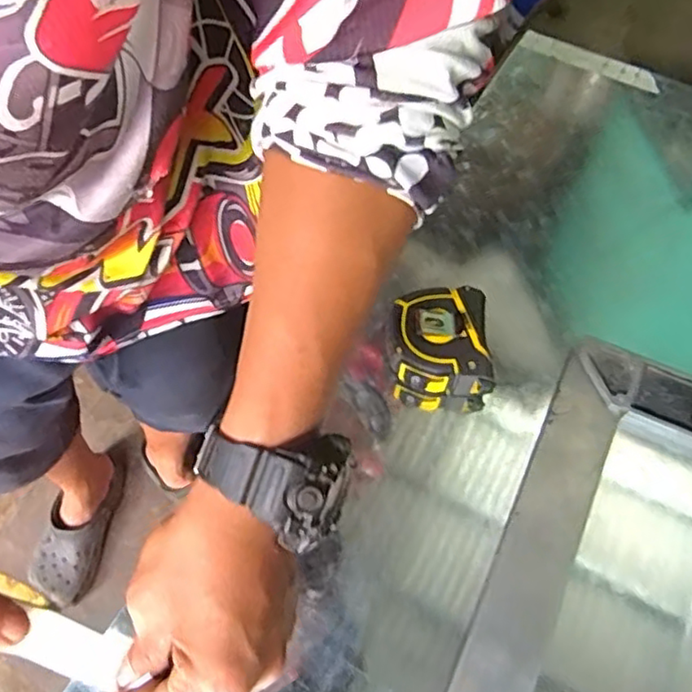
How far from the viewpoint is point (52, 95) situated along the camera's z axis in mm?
261

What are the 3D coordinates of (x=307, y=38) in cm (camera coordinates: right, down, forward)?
(-1.6, -12.3, 25.4)

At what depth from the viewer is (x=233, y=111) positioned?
450 mm

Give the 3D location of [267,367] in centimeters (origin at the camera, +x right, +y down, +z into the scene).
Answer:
(-3.6, 1.0, 28.9)

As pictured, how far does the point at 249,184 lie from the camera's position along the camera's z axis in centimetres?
49.6

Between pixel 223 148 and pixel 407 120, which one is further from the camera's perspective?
pixel 223 148

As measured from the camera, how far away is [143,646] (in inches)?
11.98

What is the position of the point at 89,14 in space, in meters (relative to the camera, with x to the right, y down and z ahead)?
(-0.097, -0.126, 0.237)

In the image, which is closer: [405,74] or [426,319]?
[405,74]

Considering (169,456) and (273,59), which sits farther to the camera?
(169,456)

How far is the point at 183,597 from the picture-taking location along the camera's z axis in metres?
0.275

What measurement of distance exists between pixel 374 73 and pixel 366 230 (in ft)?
0.215

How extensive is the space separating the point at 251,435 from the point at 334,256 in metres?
0.090

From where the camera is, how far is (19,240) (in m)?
0.400

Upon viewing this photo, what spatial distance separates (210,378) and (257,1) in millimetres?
477

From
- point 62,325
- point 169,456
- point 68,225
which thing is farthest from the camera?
point 169,456

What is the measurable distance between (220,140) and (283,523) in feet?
1.022

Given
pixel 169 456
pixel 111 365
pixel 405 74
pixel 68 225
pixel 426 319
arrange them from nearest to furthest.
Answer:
pixel 405 74
pixel 68 225
pixel 426 319
pixel 111 365
pixel 169 456

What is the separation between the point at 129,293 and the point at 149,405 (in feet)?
0.790

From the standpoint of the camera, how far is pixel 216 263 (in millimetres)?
548

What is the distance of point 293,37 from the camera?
27.2 centimetres

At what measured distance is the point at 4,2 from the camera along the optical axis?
20.4 cm

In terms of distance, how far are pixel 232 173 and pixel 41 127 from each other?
0.222 m
